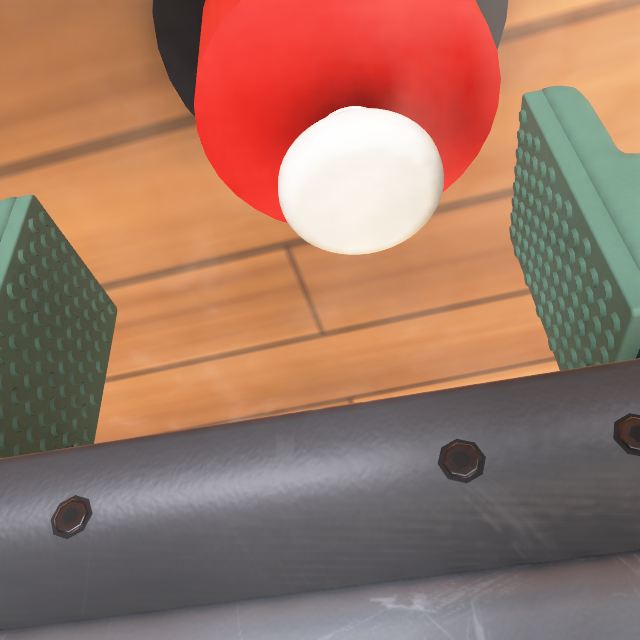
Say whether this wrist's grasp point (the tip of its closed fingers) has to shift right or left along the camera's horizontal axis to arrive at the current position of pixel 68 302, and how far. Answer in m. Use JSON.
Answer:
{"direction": "left", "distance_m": 0.046}

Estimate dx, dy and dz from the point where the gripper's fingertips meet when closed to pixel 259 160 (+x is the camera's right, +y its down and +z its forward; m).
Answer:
(-0.007, -0.013, 0.005)

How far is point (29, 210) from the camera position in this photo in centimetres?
11.7

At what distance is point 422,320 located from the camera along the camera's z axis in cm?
27.3

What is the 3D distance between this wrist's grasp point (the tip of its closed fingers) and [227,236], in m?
0.099

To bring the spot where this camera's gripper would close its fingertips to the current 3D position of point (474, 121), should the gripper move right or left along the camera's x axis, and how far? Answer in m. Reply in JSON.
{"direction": "right", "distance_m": 0.041}

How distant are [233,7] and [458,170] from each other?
63 millimetres

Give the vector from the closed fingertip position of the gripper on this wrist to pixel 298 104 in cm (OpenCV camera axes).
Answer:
(0.2, -2.2, -0.6)

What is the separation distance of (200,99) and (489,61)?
0.060 m

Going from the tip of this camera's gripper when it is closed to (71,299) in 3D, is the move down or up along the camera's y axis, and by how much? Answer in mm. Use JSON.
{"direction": "down", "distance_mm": 18}

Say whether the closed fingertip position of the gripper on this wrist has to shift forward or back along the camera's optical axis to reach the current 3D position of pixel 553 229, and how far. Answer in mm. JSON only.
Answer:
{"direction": "back", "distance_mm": 25}

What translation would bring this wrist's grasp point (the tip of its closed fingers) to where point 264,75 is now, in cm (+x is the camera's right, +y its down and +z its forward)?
(-0.4, -2.6, -1.0)

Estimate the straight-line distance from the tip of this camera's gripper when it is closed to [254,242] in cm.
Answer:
10.0

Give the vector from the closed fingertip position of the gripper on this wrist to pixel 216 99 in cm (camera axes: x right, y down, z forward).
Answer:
(-1.5, -2.3, -0.5)

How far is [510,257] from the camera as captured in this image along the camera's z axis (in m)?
0.245

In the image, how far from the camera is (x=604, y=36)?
17.4 cm

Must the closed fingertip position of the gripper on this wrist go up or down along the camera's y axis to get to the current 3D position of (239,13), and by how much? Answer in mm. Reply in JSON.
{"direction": "up", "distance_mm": 35}

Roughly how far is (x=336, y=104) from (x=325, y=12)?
0.018 m

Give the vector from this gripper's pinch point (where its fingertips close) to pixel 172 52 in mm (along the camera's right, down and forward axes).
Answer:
(-32, -47, 26)

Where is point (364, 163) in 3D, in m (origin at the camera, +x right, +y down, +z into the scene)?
(0.008, -0.028, 0.107)
